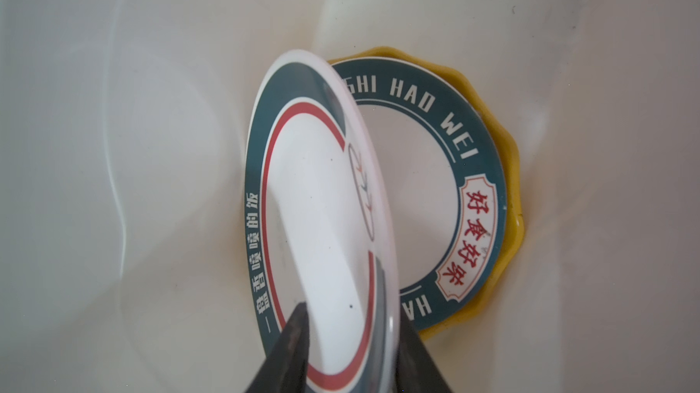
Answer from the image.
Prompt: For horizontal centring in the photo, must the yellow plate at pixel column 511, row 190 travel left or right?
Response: left

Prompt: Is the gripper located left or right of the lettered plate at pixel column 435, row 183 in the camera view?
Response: left

